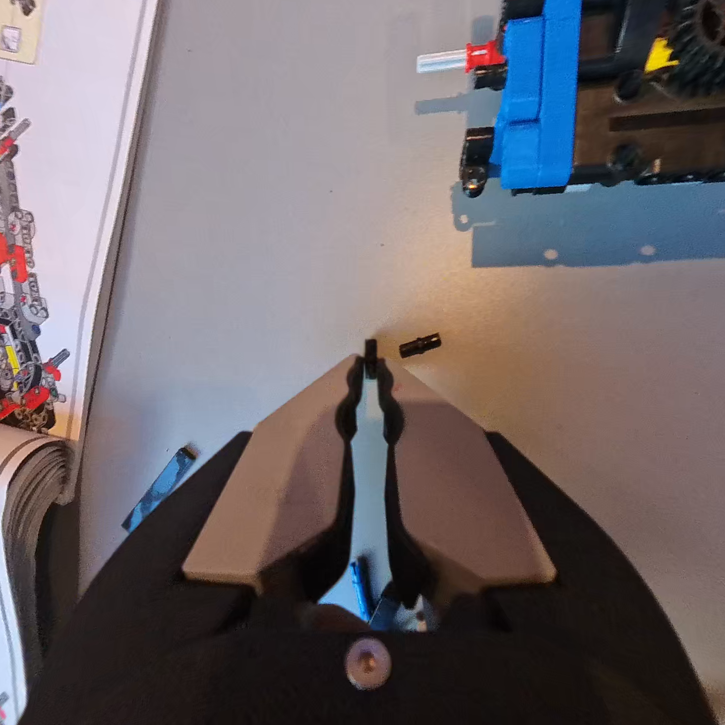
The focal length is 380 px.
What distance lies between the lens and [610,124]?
0.324ft

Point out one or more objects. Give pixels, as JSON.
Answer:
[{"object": "small black pin", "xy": [370, 354]}]

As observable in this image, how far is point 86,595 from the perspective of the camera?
0.059 metres

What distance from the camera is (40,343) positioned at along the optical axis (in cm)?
17.5

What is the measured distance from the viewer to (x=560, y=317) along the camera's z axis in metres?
0.144

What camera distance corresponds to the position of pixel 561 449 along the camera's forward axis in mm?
143

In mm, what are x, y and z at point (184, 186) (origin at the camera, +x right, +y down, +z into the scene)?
(-74, -72, 169)

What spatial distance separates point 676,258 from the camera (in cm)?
13.7

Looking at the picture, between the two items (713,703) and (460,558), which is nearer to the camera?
(460,558)

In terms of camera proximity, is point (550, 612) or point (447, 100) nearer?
point (550, 612)

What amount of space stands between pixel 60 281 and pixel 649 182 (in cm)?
21.6

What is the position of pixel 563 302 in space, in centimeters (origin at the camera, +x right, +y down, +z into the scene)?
(7.5, -2.1, 14.4)

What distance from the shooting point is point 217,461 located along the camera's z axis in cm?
8.5

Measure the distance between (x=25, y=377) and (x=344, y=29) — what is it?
0.647ft

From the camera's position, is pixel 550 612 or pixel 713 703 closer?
pixel 550 612

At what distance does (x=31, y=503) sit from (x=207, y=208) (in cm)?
14.2

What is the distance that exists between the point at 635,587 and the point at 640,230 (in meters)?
0.129

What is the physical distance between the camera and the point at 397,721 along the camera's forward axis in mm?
41
